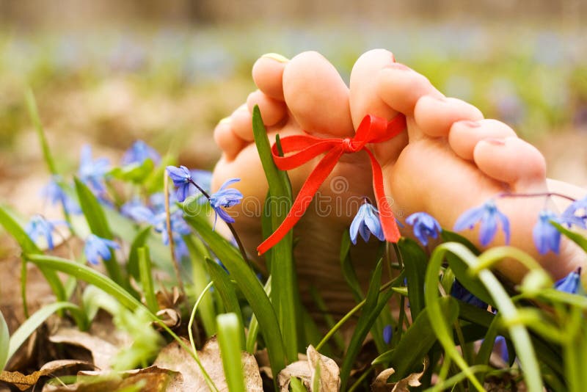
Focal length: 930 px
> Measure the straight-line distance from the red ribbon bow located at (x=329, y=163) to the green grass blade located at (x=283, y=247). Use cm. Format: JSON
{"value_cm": 4.2}
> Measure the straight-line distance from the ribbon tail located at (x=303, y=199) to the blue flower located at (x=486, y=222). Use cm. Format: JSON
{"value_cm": 9.0}
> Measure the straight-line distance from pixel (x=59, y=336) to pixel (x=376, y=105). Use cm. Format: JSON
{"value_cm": 20.4}
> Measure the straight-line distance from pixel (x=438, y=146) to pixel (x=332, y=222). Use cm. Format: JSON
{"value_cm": 6.9}
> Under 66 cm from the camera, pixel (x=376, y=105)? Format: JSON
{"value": true}
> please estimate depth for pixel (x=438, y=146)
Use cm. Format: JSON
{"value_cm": 38.9}
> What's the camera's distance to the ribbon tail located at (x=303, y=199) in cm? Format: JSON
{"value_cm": 41.1}
